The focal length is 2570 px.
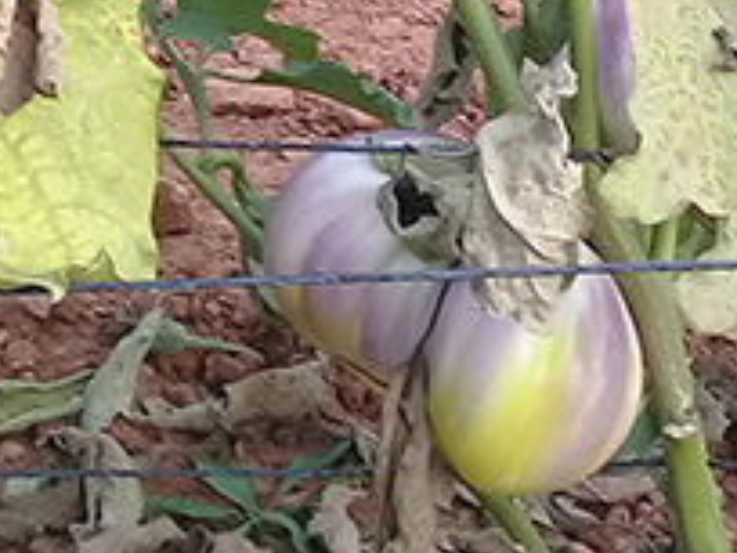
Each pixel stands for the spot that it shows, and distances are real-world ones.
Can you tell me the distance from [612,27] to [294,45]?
52 cm

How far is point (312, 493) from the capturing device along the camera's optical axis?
1.50m

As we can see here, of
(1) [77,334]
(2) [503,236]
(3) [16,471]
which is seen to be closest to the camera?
(2) [503,236]

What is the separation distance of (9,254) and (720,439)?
82 centimetres

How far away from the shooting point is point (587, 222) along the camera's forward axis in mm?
949

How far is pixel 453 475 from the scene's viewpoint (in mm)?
1104

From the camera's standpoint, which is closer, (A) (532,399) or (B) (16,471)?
(A) (532,399)

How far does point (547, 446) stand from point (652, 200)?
0.59 ft

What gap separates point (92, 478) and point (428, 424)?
423 millimetres

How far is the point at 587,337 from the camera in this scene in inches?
39.6

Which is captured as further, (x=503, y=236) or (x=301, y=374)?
(x=301, y=374)

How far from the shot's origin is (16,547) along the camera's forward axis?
1442 mm

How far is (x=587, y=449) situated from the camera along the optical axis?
1.04 meters

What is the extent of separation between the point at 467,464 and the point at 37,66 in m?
0.30

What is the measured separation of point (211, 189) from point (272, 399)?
0.19 metres

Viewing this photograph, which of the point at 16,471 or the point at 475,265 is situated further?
the point at 16,471

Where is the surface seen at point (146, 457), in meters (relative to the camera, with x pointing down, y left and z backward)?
(0.11, 0.13, -1.54)

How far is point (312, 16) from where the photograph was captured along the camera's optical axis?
7.06 ft

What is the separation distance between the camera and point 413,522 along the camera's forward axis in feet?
3.60

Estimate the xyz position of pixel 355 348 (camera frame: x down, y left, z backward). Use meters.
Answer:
(0.03, 0.01, -1.09)

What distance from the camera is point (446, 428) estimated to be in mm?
1049

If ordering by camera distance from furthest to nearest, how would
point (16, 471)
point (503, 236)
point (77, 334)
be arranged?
1. point (77, 334)
2. point (16, 471)
3. point (503, 236)

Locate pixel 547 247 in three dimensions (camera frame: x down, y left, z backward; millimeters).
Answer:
(-10, -64, -919)
